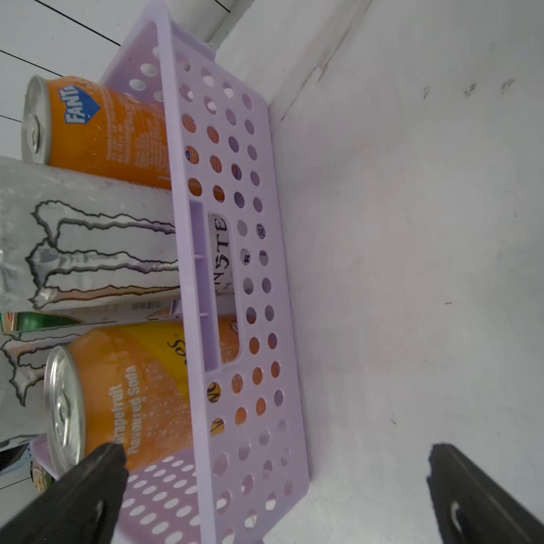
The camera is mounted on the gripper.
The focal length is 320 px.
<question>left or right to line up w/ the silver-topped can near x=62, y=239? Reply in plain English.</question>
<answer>Relative to the gripper, the silver-topped can near x=62, y=239 is on the left.</answer>
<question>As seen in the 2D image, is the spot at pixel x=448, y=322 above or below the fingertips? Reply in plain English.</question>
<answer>The spot at pixel x=448, y=322 appears above the fingertips in the 2D image.</answer>
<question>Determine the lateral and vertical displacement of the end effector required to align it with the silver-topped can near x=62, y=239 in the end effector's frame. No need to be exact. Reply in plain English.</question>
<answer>To line the gripper up with the silver-topped can near x=62, y=239 in its own frame, it should move 0.09 m left and 0.05 m up.</answer>
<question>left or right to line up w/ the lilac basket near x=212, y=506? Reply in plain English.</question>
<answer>Relative to the gripper, the lilac basket near x=212, y=506 is on the left.</answer>
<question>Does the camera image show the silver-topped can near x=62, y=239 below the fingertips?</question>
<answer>No.</answer>
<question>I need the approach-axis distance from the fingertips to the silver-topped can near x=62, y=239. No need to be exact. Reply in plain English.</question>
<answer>In the pointing direction, the distance still to close between the jaws and the silver-topped can near x=62, y=239 is 0.06 m.</answer>
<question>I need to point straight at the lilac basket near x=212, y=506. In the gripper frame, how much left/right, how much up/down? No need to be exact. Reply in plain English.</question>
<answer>The in-plane displacement from the gripper axis to the lilac basket near x=212, y=506 amounts to 0.03 m left and 0.05 m down.</answer>
